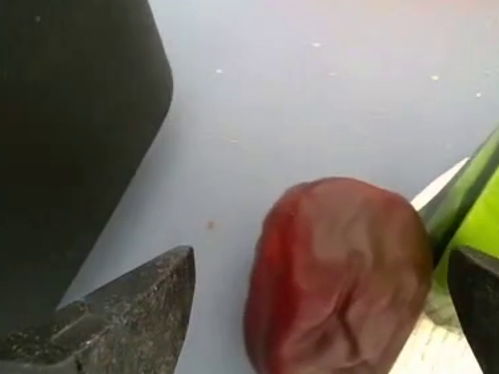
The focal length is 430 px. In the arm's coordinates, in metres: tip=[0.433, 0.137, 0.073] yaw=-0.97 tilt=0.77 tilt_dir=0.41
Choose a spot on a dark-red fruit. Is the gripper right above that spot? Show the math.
Dark-red fruit: pixel (339, 284)
Where the gripper would land: (313, 283)
Error right in the picture: about 0.008 m
Error up in the picture: about -0.001 m
Picture right, in the arm's axes = (cos(yaw), sin(yaw)) = (cos(-0.97), sin(-0.97)) = (0.565, -0.825)
Picture up, in the arm's axes = (-sin(yaw), cos(yaw)) = (0.825, 0.565)
Move = error right * picture right + error up * picture up = 0.008 * (0.565, -0.825) + (-0.001) * (0.825, 0.565) = (0.004, -0.007) m
New position = tip + move = (0.433, 0.137) + (0.004, -0.007) = (0.437, 0.130) m
Length of the move = sqrt(0.004^2 + (-0.007)^2) = 0.008 m
Lined up (within 0.02 m)? 0.008 < 0.02, so yes
